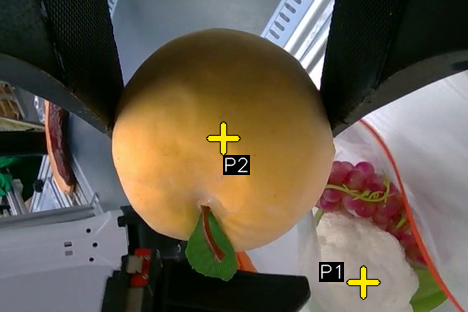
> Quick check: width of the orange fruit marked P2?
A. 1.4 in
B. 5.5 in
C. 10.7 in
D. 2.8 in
D. 2.8 in
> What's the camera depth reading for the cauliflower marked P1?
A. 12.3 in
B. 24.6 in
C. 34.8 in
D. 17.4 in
A. 12.3 in
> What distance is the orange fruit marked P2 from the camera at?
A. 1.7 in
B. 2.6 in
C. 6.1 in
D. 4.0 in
D. 4.0 in
